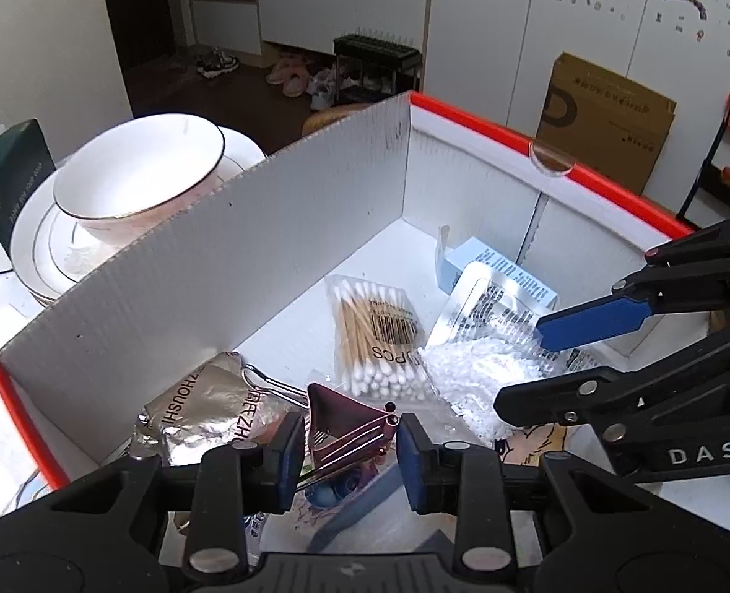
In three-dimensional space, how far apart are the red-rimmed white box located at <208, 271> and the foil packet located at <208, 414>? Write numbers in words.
seven centimetres
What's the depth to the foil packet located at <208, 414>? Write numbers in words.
nineteen centimetres
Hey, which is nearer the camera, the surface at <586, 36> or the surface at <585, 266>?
the surface at <585, 266>
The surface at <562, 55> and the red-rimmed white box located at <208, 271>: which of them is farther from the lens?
the surface at <562, 55>
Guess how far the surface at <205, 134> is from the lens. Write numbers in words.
twenty-eight centimetres
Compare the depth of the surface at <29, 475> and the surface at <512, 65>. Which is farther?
the surface at <512, 65>
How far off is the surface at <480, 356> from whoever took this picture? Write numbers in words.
twenty-three centimetres
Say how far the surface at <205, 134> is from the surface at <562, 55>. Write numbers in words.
one hundred fifty-three centimetres
